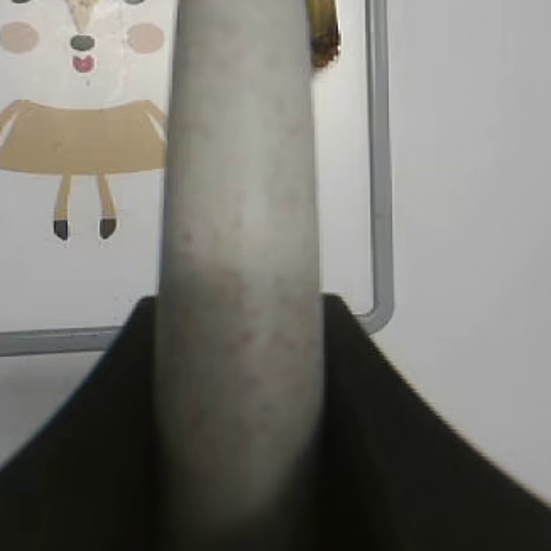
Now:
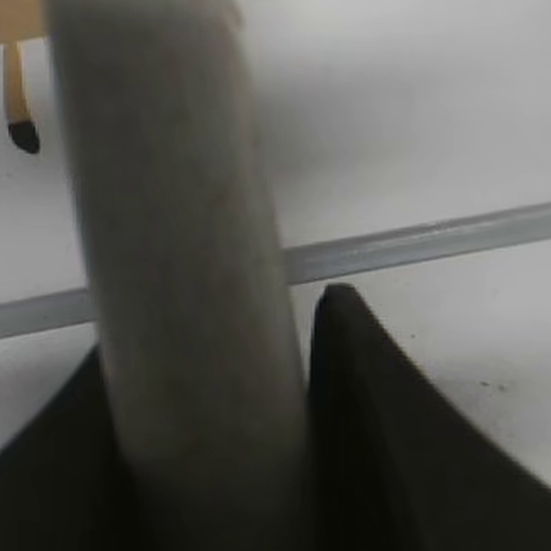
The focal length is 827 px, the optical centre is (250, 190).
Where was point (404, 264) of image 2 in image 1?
hidden
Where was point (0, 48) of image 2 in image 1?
[61, 177]
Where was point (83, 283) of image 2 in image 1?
[73, 325]
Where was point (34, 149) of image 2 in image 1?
[65, 237]
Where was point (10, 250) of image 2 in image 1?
[33, 297]
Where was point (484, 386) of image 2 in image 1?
hidden
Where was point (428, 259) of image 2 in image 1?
hidden
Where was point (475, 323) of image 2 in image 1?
hidden
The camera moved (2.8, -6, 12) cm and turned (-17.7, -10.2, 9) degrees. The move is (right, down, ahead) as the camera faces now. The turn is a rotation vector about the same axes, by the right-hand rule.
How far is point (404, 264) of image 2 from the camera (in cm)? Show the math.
Same point in image 1: hidden, so can't triangulate
Depth by eye ≈ 18.3 cm
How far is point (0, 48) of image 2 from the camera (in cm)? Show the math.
Same point in image 1: (61, 177)
Lens distortion: small
Without the rotation = (61, 177) rotated by (17.7, 10.2, -9) degrees = (186, -65)
Parallax in x = 186 − 0 = 186 px
Pixels from centre = 186 − 250 = -64 px
Depth = (focal length × move right − pixels from centre × move ahead) ÷ parallax = (827 × 2.8 − (-64) × 12) ÷ 186 = (2315.6 − (-768)) ÷ 186 = 3083.6 ÷ 186 = 16.6 cm
